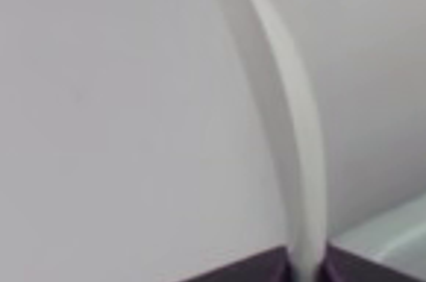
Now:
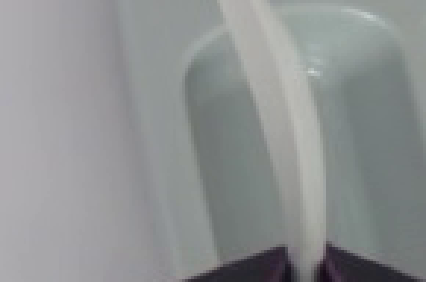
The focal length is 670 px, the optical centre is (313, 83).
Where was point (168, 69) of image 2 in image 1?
out of view
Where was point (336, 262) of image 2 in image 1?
on the gripper
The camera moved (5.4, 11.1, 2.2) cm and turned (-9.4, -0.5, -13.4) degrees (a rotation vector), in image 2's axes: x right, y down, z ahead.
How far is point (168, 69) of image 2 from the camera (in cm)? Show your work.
In image 1: out of view, so can't triangulate
Estimated depth ≈ 15.5 cm
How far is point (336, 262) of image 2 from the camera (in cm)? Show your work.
In image 1: it moves with the camera, so can't triangulate
Estimated depth ≈ 8.8 cm
